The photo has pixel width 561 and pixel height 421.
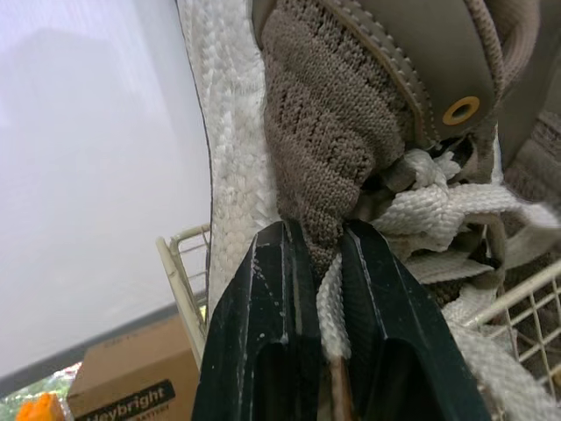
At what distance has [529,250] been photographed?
0.11m

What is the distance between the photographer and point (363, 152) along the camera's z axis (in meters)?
0.07

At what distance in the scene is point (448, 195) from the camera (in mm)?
85

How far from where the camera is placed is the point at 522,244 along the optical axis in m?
0.11

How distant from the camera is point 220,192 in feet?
0.38

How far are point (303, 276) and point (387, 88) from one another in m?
0.04

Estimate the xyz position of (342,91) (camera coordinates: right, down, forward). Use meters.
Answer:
(0.012, -0.024, 0.071)

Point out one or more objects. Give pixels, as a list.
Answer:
- cardboard box [132,377]

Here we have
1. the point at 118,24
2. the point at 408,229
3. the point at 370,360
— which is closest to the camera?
the point at 370,360

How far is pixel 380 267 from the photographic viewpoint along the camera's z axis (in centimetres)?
7.0

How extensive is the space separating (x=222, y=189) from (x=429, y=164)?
6.4cm

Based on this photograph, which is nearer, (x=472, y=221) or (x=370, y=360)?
(x=370, y=360)

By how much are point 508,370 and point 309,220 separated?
5.0 centimetres

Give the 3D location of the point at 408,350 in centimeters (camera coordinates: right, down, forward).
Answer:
(2.1, 2.4, 5.7)

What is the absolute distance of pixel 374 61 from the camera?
0.07 metres

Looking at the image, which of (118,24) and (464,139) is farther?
(118,24)

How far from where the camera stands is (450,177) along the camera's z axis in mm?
91
